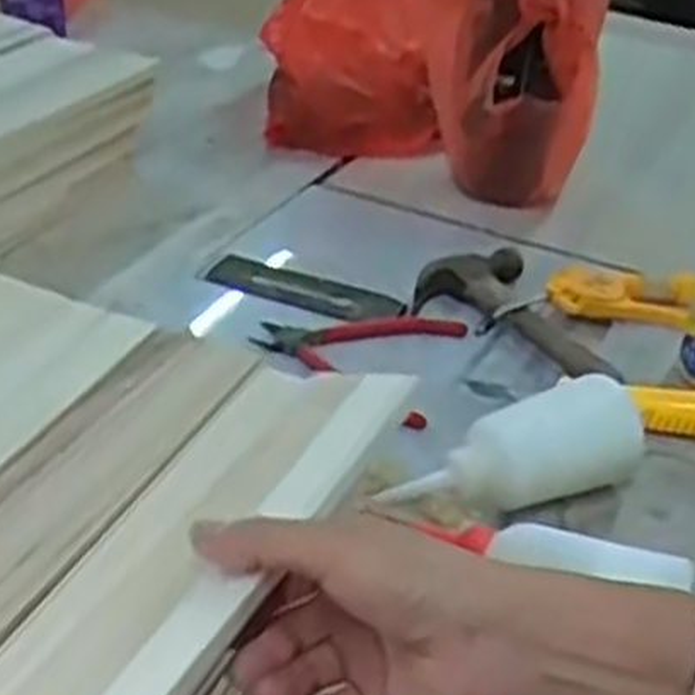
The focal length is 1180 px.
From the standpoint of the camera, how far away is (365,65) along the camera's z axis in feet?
3.502

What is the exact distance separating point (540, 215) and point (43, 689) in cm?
70.7

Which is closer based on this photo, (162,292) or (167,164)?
(162,292)

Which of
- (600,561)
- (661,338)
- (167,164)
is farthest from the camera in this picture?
(167,164)

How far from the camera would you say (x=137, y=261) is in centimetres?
92.0

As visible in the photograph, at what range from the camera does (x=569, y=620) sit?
389 millimetres

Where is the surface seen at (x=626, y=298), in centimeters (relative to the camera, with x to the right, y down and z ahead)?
(20.1, -3.4, 86.4)

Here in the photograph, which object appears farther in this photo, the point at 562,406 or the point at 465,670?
the point at 562,406

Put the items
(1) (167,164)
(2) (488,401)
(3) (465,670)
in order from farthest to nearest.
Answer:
(1) (167,164) > (2) (488,401) > (3) (465,670)

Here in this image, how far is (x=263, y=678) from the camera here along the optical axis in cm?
40.6

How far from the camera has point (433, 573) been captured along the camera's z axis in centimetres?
39.8

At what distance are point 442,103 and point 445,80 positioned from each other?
0.097 feet

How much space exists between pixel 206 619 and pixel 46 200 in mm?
575

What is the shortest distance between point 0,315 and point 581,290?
436 millimetres

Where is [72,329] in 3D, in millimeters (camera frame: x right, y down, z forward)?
(-140, -9, 600)

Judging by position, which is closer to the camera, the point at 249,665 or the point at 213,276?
the point at 249,665

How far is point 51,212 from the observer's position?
920 millimetres

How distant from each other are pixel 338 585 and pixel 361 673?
0.052 metres

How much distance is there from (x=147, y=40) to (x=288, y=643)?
1.101 metres

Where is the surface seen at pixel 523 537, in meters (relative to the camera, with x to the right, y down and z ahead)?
(0.089, 0.096, 0.591)

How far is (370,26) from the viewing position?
106.3 centimetres

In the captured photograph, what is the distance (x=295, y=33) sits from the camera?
105.1 cm

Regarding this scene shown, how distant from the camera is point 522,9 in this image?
92.8 centimetres
